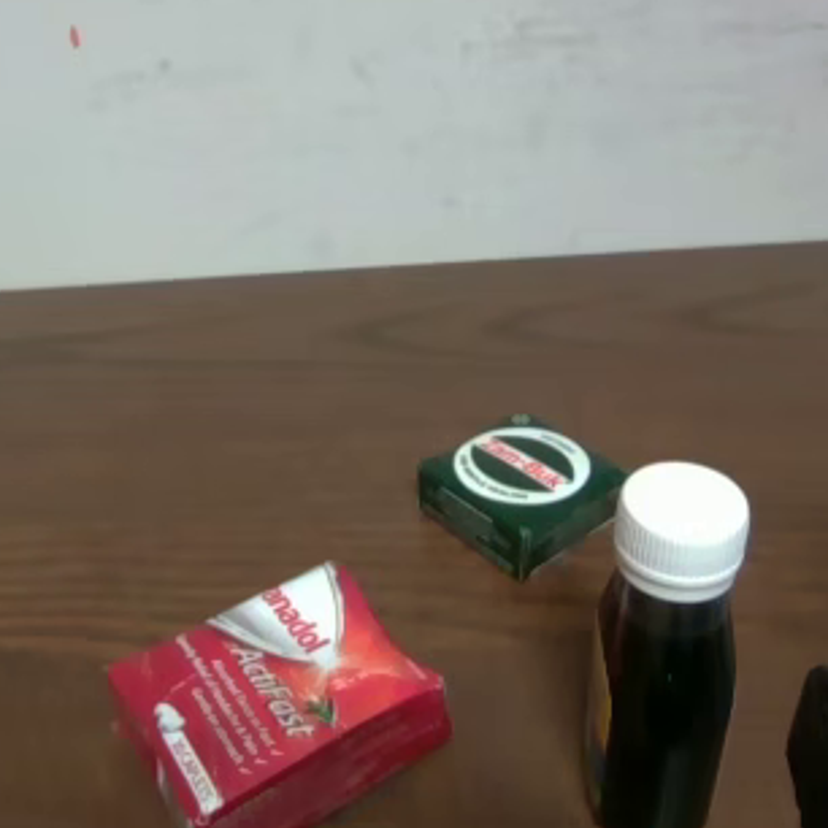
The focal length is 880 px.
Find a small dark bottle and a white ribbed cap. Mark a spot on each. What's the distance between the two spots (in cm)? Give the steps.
Small dark bottle: pixel (661, 685), depth ≈ 21.8 cm
White ribbed cap: pixel (680, 507), depth ≈ 20.7 cm
Offset across the image ≈ 4.6 cm
Depth offset = 21.8 - 20.7 = 1.1 cm
Total distance = sqrt(offset across the image^2 + depth offset^2) = sqrt(4.6^2 + 1.1^2) = 4.7 cm
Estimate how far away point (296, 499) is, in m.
0.408
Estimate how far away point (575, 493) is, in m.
0.350
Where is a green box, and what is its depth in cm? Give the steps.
Pixel: (518, 488)
Edges: (461, 445), (583, 535)
Size in pixels = sqrt((583 - 461)^2 + (535 - 445)^2) = 152 px
True size ≈ 6.4 cm
Depth = focal length * true size / size in pixels = 880 * 6.4 / 152 = 37.1 cm
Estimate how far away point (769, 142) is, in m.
0.567
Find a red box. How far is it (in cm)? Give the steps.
Pixel: (277, 704)
Edges: (159, 778), (401, 652)
Size in pixels = sqrt((401 - 159)^2 + (778 - 652)^2) = 273 px
True size ≈ 8.1 cm
Depth = focal length * true size / size in pixels = 880 * 8.1 / 273 = 26.1 cm
